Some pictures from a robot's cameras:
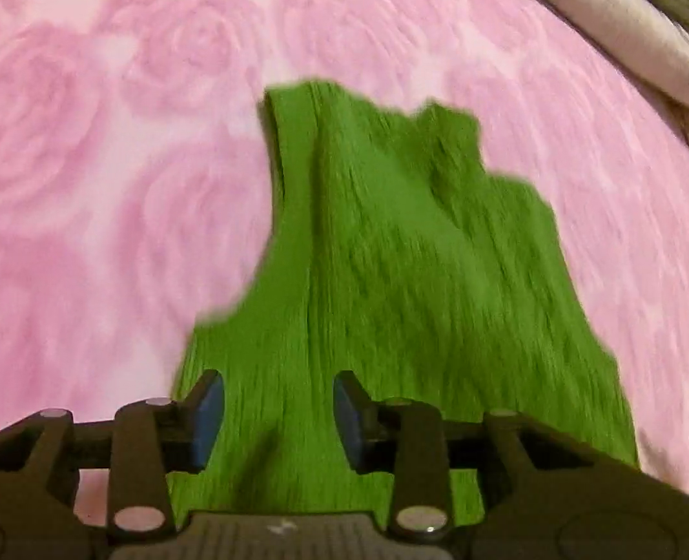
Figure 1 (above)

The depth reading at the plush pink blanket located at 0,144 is 19.3 centimetres.
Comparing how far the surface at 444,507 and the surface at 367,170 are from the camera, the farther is the surface at 367,170.
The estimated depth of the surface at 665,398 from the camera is 43.4 centimetres.
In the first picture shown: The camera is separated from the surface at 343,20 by 34.5 centimetres.
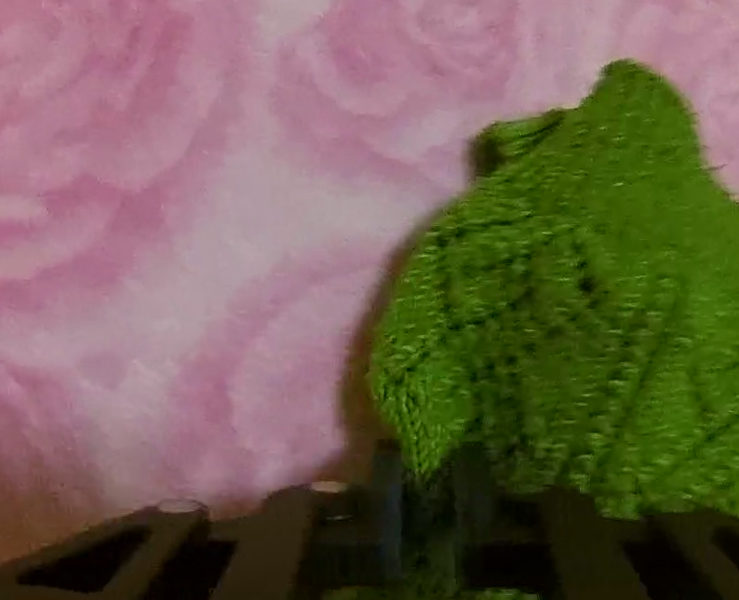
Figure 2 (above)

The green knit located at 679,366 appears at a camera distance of 14.7 centimetres.
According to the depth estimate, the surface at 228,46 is 18.0 centimetres from the camera.
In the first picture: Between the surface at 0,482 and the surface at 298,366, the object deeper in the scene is the surface at 298,366.
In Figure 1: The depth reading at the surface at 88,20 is 23.7 centimetres.
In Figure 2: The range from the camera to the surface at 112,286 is 16.2 centimetres.
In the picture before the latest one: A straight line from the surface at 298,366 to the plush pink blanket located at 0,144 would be 18.9 centimetres long.
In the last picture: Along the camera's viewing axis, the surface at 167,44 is 17.4 centimetres out.
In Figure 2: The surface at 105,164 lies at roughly 16.5 centimetres from the camera.
